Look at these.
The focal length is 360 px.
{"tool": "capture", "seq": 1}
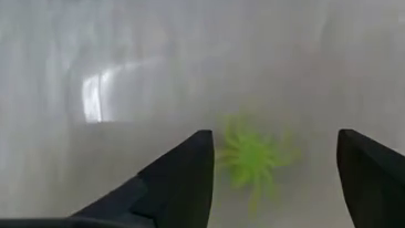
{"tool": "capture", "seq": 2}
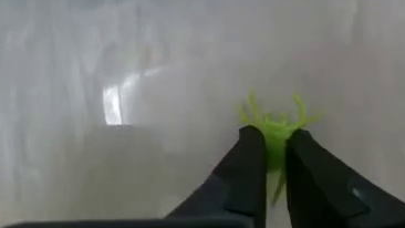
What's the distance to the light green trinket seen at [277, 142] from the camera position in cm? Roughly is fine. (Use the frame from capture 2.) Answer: 10 cm.
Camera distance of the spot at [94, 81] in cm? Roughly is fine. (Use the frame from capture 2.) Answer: 11 cm.
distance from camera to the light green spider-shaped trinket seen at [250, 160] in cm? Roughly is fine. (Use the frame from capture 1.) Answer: 12 cm.
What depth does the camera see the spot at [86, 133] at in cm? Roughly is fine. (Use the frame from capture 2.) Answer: 11 cm.
